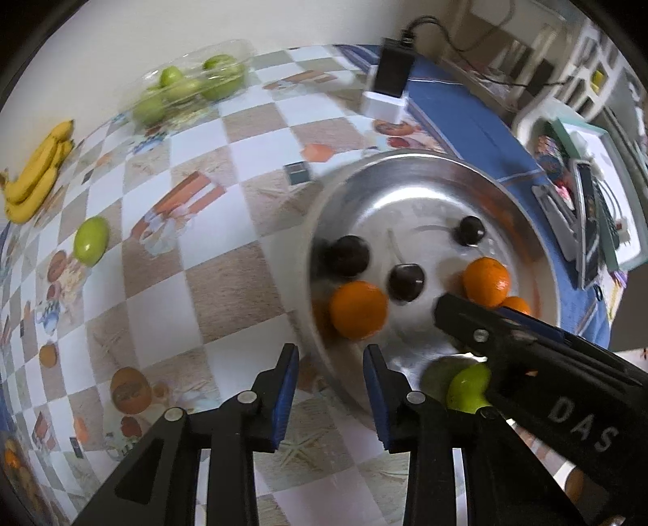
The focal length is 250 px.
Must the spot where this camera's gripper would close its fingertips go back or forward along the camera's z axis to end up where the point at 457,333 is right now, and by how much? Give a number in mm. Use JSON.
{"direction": "back", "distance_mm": 34}

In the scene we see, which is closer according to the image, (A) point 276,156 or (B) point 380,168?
(B) point 380,168

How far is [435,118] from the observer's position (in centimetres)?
25.1

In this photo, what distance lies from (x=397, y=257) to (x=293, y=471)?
18.0 cm

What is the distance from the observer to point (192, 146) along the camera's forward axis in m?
0.21

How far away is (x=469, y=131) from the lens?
0.25 m

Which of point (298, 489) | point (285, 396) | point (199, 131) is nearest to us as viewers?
point (285, 396)

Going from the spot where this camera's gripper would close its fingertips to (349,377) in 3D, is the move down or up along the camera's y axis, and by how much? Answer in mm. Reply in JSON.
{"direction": "down", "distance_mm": 21}

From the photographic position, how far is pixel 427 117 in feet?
0.82

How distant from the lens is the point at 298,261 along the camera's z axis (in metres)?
0.15

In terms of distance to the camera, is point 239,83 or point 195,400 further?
point 239,83

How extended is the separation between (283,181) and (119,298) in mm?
183

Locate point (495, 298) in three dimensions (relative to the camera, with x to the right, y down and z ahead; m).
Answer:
(0.124, 0.010, 0.154)

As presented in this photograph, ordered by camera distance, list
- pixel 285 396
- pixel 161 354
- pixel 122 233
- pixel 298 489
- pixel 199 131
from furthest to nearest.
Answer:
pixel 199 131, pixel 122 233, pixel 161 354, pixel 298 489, pixel 285 396

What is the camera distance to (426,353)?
0.17 meters

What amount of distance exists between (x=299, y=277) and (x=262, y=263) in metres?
0.05

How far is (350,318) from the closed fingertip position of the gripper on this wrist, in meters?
0.03

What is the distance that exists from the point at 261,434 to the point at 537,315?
0.790 feet

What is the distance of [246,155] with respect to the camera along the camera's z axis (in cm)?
20.9

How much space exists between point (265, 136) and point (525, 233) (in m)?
0.28

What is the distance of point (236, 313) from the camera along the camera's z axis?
17.0cm

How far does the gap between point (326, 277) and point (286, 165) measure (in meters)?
0.12

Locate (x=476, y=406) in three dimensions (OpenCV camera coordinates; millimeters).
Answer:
(98, 81, 128)

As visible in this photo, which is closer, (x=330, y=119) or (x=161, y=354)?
(x=161, y=354)

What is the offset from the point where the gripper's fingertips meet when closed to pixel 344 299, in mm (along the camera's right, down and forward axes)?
(10, -26, 18)

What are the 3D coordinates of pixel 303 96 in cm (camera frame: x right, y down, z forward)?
(-3.1, -23.5, 24.4)

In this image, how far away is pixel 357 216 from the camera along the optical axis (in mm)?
188
